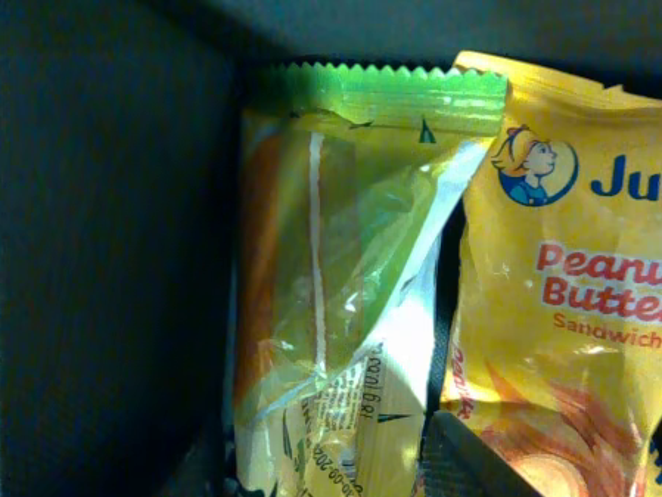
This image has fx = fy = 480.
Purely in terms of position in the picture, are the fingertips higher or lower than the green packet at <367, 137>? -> lower
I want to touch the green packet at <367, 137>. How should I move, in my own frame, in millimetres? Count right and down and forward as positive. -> [+9, -56, +13]
